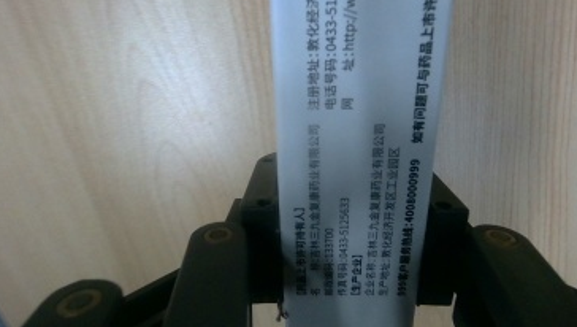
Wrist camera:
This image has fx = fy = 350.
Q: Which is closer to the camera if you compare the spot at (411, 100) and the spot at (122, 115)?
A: The closer one is the spot at (411, 100).
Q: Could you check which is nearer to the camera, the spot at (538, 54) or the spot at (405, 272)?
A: I'd say the spot at (405, 272).
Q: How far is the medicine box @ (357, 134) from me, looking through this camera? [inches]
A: 2.5in or so.
